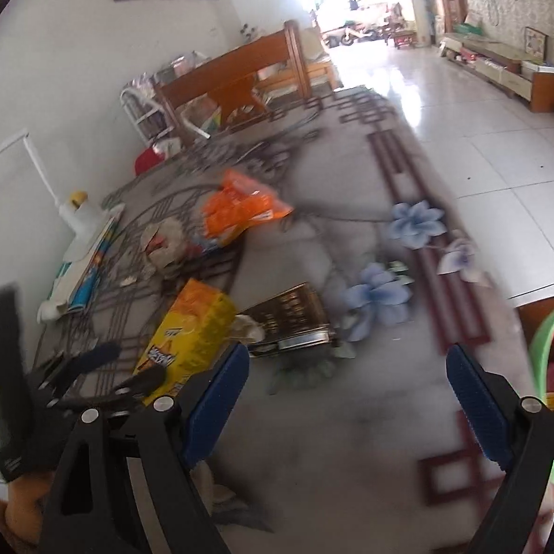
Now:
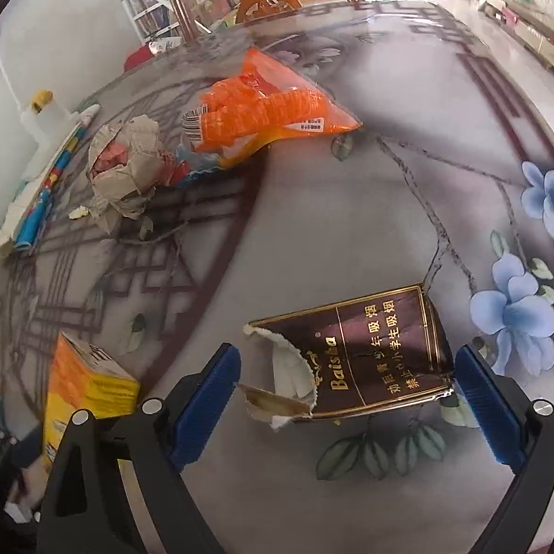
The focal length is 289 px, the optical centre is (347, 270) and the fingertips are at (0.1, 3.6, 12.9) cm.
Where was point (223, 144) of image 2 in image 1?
[218, 233]
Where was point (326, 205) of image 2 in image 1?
[274, 258]
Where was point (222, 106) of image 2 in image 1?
[215, 212]
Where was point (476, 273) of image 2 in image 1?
[352, 277]
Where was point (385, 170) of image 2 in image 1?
[306, 233]
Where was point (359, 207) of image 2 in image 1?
[291, 256]
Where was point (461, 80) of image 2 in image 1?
[365, 157]
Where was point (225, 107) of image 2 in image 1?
[217, 212]
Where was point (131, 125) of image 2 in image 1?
[164, 223]
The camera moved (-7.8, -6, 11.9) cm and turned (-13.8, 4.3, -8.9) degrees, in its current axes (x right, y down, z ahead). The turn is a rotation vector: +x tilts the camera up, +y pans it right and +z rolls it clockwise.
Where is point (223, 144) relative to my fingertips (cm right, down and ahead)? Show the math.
In image 1: (218, 233)
Lens distortion: large, but it mostly cancels out here
Corrected for the turn = (218, 233) rotated by (13.8, -4.3, 8.9) degrees = (194, 131)
Disparity in x = 194 - 223 = -29 px
Pixels from centre = 194 - 347 = -153 px
Depth = (focal length · move right - pixels from centre · move ahead) / disparity = (289 · (-7.8) - (-153) · 11.9) / (-29) = (-2254.2 - (-1820.7)) / (-29) = -433.5 / (-29) = 14.9 cm
Right of the camera ≈ -7.3 cm
Down from the camera ≈ -7.6 cm
From the fingertips = (right, down, depth) - fingertips = (-7.3, -7.6, 14.9) - (0.1, 3.6, 12.9) = (-7.4, -11.2, 2.0) cm
Would the fingertips close on that exact spot? no
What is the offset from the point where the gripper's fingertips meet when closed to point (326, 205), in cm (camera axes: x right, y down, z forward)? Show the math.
In image 1: (274, 258)
Lens distortion: small
Corrected for the turn = (274, 258) rotated by (13.8, -4.3, 8.9) degrees = (255, 171)
Disparity in x = 255 - 326 = -71 px
Pixels from centre = 255 - 347 = -92 px
Depth = (focal length · move right - pixels from centre · move ahead) / disparity = (289 · (-7.8) - (-92) · 11.9) / (-71) = (-2254.2 - (-1094.8)) / (-71) = -1159.4 / (-71) = 16.3 cm
Right of the camera = (x - centre x) · depth / focal length = (326 - 347) · 16.3 / 289 = -1.2 cm
Down from the camera = (y - centre y) · depth / focal length = (205 - 270) · 16.3 / 289 = -3.7 cm
From the fingertips = (right, down, depth) - fingertips = (-1.2, -3.7, 16.3) - (0.1, 3.6, 12.9) = (-1.3, -7.3, 3.4) cm
Would the fingertips close on that exact spot? no
